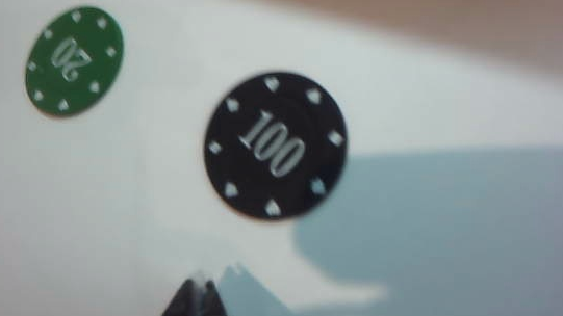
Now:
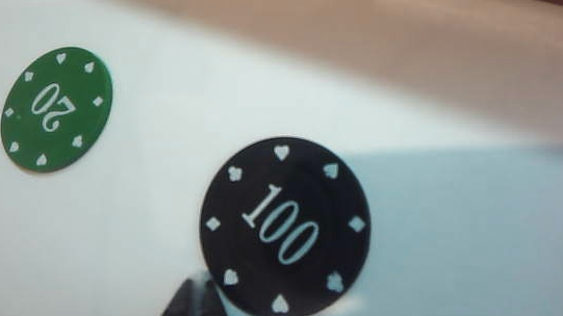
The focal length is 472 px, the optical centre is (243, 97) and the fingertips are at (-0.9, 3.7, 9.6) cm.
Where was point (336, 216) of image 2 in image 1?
[319, 134]
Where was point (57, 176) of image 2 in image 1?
[78, 117]
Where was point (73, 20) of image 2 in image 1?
out of view
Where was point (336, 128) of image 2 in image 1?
[318, 61]
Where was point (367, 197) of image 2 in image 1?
[344, 116]
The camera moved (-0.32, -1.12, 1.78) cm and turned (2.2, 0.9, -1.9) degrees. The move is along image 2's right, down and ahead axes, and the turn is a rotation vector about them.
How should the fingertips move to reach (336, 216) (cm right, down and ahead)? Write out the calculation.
Same point in image 1: (319, 134)
Lens distortion: small
With the camera's turn undone = (319, 134) rotated by (-2.2, -0.9, 1.9) degrees = (310, 155)
Shift in y = 155 - 216 = -61 px
Pixels from centre = 155 - 97 = 58 px
Depth = (focal length × move down - pixels from centre × move ahead) / shift = (472 × (-1.12) - 58 × 1.78) / (-61) = (-528.64 - 103.24) / (-61) = -631.88 / (-61) = 10.4 cm
Right of the camera = (x - centre x) × depth / focal length = (336 - 243) × 10.4 / 472 = 2.0 cm
Down from the camera = (y - centre y) × depth / focal length = (216 - 97) × 10.4 / 472 = 2.6 cm
Offset = (right, down, depth) - fingertips = (2.0, 2.6, 10.4) - (-0.9, 3.7, 9.6) = (2.9, -1.1, 0.8) cm
If I closed now, would that point be between the fingertips? maybe
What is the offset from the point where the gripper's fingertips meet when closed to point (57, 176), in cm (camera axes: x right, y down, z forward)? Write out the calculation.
Same point in image 1: (78, 117)
Lens distortion: small
With the camera's turn undone = (78, 117) rotated by (-2.2, -0.9, 1.9) degrees = (68, 130)
Shift in y = 130 - 176 = -46 px
Pixels from centre = 130 - 97 = 33 px
Depth = (focal length × move down - pixels from centre × move ahead) / shift = (472 × (-1.12) - 33 × 1.78) / (-46) = (-528.64 - 58.74) / (-46) = -587.38 / (-46) = 12.8 cm
Right of the camera = (x - centre x) × depth / focal length = (57 - 243) × 12.8 / 472 = -5.0 cm
Down from the camera = (y - centre y) × depth / focal length = (176 - 97) × 12.8 / 472 = 2.1 cm
Offset = (right, down, depth) - fingertips = (-5.0, 2.1, 12.8) - (-0.9, 3.7, 9.6) = (-4.1, -1.6, 3.2) cm
If I closed now, would that point be between the fingertips? no
